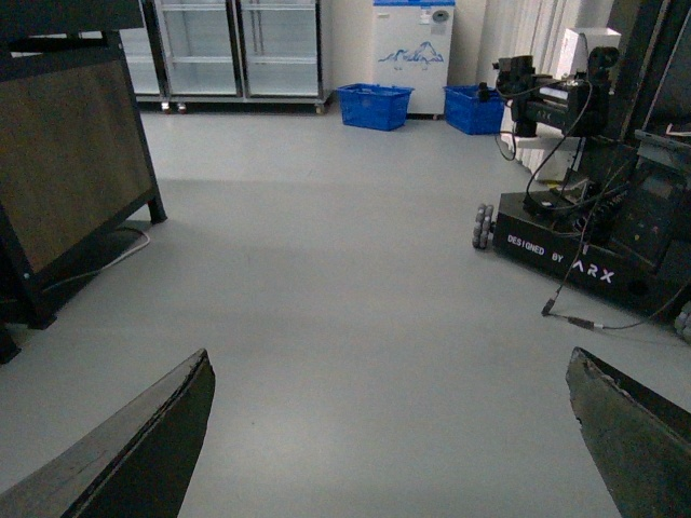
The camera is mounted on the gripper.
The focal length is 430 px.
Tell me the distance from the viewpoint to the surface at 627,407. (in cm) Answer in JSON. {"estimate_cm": 8.0}
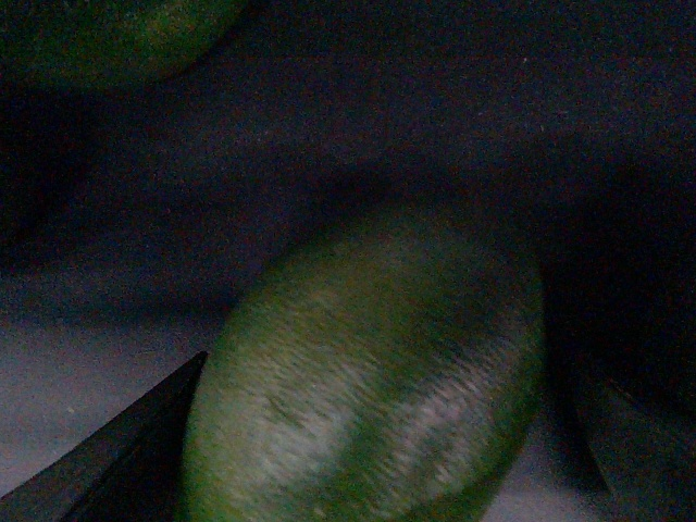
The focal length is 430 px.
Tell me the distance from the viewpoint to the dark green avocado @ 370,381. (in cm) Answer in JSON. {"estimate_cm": 6.3}
